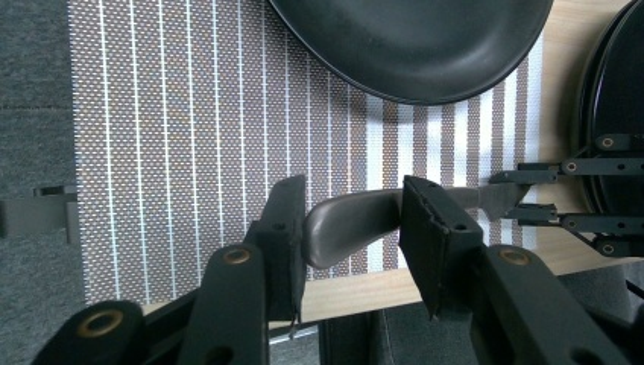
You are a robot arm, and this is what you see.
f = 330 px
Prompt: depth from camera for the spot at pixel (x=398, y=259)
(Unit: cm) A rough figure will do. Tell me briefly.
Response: 22 centimetres from the camera.

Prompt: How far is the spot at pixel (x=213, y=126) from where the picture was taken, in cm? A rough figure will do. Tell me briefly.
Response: About 18 centimetres.

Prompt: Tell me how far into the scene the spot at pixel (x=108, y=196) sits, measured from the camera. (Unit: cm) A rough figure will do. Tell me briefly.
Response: 16 centimetres from the camera.

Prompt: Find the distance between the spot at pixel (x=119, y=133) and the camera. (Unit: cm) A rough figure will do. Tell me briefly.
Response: 16 centimetres from the camera.

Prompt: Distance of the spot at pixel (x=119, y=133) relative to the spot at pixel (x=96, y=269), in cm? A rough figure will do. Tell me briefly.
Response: Best guess: 7 centimetres.

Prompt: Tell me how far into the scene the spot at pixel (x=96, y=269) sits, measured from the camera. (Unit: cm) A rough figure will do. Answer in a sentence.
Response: I'd say 16 centimetres.

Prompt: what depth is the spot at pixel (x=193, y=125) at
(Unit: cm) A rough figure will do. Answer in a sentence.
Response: It's roughly 17 centimetres from the lens.

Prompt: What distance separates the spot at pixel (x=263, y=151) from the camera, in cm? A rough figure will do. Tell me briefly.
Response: Maybe 19 centimetres.

